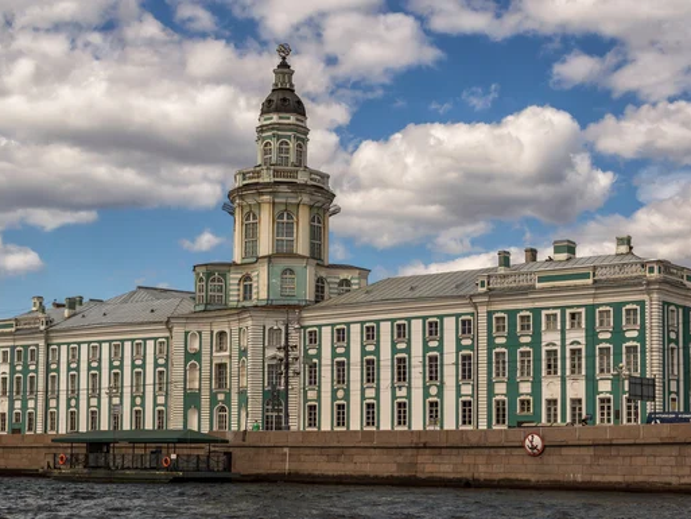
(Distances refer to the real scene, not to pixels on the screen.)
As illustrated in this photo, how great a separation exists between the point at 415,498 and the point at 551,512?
10594mm

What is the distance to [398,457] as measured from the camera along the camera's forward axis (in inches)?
2971

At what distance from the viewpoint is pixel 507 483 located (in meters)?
70.0

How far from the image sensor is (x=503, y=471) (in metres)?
70.6

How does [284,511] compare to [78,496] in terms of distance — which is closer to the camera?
[284,511]

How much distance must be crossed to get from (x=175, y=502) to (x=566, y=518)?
2045 centimetres

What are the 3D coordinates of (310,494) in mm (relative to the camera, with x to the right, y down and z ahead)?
(-1743, 11662, 69488)

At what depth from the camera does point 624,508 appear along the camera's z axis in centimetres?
5747

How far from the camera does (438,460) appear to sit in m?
73.7

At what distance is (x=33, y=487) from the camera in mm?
79357

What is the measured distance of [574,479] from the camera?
67843 mm

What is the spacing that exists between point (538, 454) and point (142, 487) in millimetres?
22701

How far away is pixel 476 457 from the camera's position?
7193 cm

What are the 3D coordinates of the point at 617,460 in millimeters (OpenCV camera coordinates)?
(12904, 9519, 66358)

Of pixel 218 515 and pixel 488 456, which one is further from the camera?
pixel 488 456

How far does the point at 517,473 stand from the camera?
229ft

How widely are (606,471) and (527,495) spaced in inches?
164

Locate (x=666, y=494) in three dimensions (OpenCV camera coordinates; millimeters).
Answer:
(14651, 10712, 63966)

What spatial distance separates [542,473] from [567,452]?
1769 mm

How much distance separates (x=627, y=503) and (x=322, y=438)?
76.0ft

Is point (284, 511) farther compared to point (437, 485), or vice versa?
point (437, 485)
